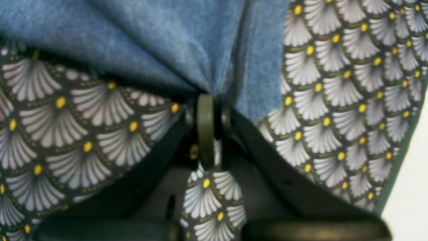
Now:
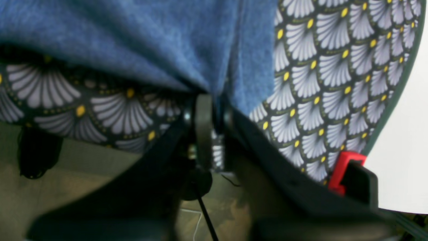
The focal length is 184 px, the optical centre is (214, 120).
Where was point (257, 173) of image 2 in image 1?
on the gripper
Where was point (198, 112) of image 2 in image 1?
on the gripper
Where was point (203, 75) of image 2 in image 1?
moved
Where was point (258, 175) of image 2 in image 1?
on the gripper
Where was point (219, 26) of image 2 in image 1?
moved
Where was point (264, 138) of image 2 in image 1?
on the gripper
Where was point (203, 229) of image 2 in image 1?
out of view
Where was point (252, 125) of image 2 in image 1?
on the gripper
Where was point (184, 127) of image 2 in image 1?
on the gripper
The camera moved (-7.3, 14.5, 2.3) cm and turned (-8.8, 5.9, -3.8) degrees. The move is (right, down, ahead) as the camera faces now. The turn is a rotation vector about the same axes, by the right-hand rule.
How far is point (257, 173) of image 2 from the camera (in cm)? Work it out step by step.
Match in image 1: it moves with the camera, so can't triangulate
Depth by eye ≈ 6.7 cm
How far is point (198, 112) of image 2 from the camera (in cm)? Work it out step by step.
Match in image 1: it moves with the camera, so can't triangulate
Depth by eye ≈ 9.2 cm
